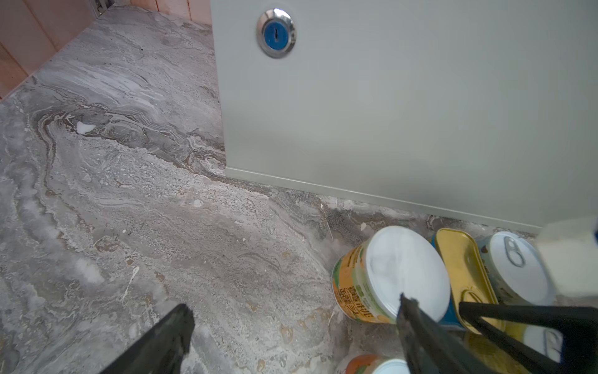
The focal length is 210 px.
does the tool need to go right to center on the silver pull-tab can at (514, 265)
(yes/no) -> Yes.
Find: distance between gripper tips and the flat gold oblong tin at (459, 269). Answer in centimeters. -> 23.3
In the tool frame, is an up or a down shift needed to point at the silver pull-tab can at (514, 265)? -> down
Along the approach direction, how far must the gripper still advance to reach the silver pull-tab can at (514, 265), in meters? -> 0.111
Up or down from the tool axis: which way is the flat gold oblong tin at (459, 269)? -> down
